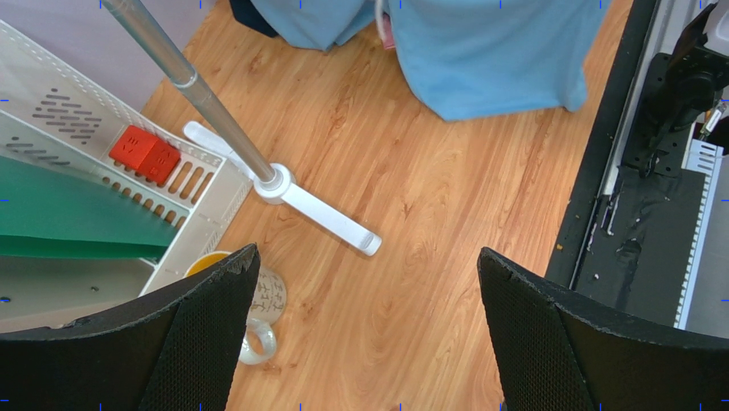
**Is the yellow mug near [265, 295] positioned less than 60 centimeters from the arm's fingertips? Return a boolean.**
True

